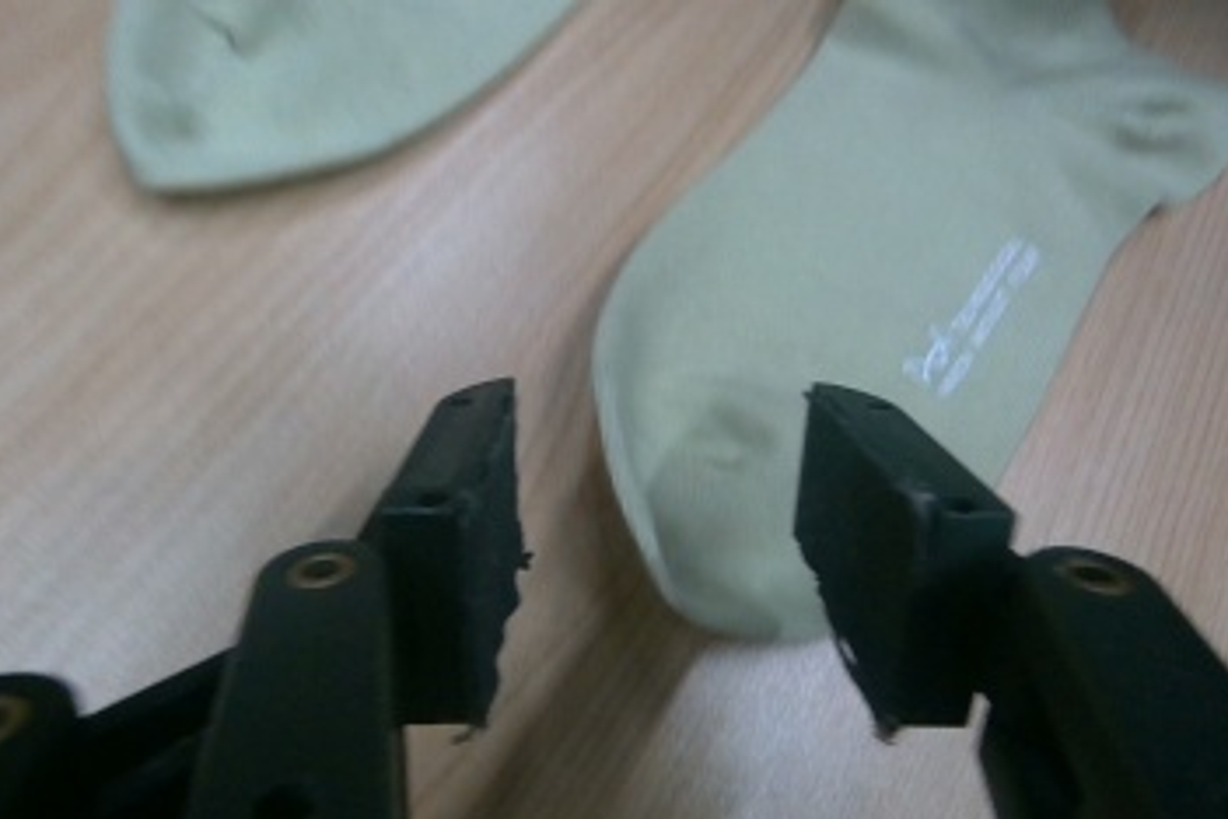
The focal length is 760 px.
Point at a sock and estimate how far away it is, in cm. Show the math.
Pixel: (876, 260)
Endpoints: (727, 159), (1032, 417)
Size in pixels = √((1032 - 727)² + (417 - 159)²) = 399 px
Physical size ≈ 7.8 cm
Depth = focal length × physical size / size in pixels = 760 × 7.8 / 399 = 14.9 cm
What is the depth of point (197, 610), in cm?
11.3
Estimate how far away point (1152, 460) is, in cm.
14.6
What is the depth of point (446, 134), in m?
0.15
